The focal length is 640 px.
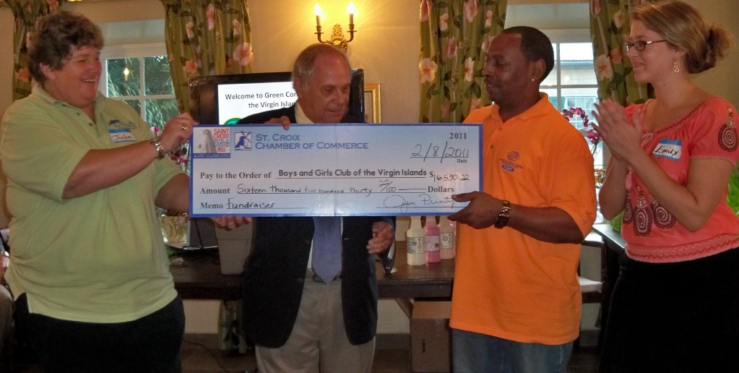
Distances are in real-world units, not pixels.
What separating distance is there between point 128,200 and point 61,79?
362 millimetres

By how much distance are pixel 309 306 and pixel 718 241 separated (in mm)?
1150

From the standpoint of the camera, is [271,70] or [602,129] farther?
[271,70]

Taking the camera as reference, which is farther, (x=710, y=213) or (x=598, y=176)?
(x=598, y=176)

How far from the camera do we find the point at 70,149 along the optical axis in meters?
1.62

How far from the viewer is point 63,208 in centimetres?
168

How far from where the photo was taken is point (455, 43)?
4281mm

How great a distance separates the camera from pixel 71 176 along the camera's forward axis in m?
1.60

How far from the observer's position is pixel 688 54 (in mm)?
1717

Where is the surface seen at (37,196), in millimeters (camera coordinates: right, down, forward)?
(-868, 25, 1684)

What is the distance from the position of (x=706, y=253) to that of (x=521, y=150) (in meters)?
0.55

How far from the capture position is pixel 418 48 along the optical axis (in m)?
4.46

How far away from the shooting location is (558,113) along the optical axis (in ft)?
6.05

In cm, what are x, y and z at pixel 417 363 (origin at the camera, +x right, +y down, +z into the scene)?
(28, 102, 373)

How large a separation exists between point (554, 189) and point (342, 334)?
29.9 inches

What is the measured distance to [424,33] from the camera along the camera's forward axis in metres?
4.32

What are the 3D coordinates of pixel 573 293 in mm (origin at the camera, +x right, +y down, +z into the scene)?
(572, 298, 1805)

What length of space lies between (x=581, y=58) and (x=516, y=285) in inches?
135

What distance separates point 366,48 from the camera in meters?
4.48

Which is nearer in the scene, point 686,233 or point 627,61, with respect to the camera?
point 686,233

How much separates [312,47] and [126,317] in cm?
95
